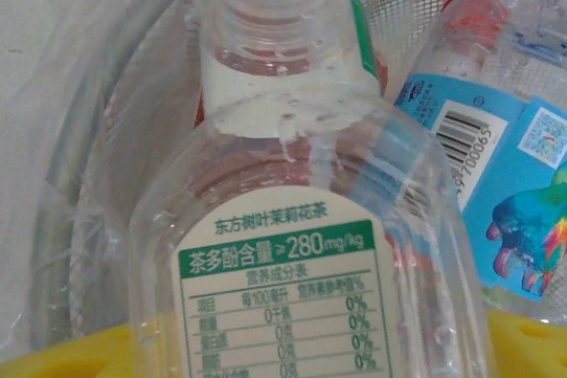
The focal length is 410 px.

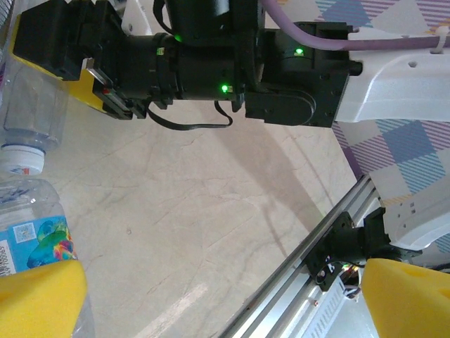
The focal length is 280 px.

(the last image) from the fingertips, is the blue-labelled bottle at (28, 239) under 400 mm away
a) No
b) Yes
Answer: b
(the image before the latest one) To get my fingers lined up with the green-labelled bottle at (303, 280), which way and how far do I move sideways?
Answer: 4 mm to the left
